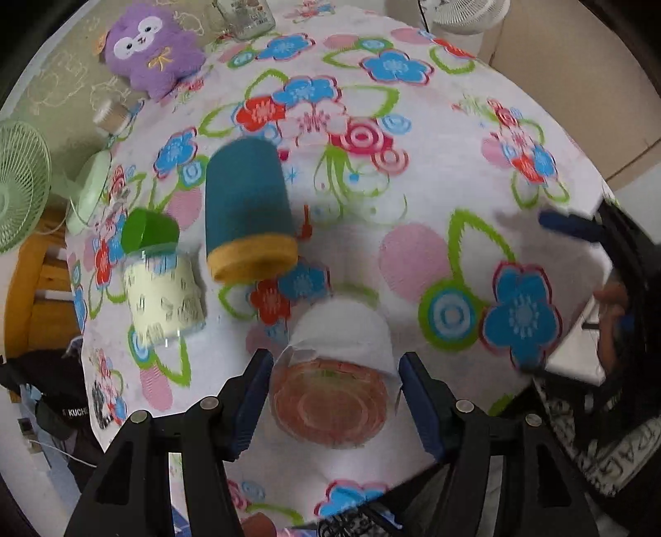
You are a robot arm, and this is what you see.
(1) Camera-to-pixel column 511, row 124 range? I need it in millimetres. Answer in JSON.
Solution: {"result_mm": 176}
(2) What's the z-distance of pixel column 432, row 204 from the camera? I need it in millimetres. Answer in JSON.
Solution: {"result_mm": 185}
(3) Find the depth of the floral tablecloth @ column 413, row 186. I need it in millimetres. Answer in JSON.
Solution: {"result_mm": 188}
